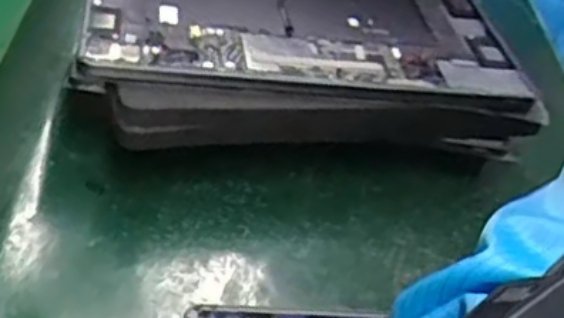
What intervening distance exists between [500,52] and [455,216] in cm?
11.2

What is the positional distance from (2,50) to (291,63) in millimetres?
195

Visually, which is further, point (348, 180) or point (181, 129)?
point (348, 180)

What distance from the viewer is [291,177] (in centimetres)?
46.9

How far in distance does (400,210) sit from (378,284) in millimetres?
58

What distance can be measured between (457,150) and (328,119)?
8.6 cm

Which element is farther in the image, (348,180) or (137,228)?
(348,180)

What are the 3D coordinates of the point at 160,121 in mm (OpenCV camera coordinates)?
(-62, -19, 427)

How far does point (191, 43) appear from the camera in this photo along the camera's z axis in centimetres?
47.1

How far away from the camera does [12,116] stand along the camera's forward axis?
18.87 inches

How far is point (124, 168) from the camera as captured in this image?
0.467m

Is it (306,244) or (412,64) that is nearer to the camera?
(306,244)

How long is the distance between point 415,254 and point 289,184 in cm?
7.7

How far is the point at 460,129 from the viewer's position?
1.577 ft

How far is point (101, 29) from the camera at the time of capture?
0.464 metres

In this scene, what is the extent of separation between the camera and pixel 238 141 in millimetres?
448

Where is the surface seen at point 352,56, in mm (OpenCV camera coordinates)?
(41, -60, 491)

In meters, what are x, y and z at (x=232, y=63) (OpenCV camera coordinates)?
(-0.027, -0.052, 0.458)

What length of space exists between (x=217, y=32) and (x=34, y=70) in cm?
12.0

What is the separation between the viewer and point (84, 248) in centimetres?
41.4

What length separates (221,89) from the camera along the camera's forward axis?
440mm
